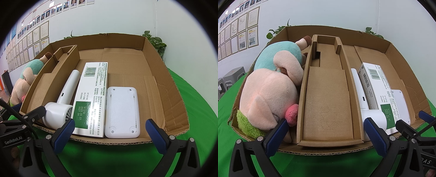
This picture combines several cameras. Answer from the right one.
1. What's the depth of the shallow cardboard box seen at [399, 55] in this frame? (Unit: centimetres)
26.9
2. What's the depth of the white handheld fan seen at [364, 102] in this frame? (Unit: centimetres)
15.3
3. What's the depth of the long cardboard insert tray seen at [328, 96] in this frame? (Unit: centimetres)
14.1
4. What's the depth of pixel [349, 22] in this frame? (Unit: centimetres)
85.6
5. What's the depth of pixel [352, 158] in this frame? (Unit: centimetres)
11.5
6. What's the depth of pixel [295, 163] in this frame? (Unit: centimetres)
10.1
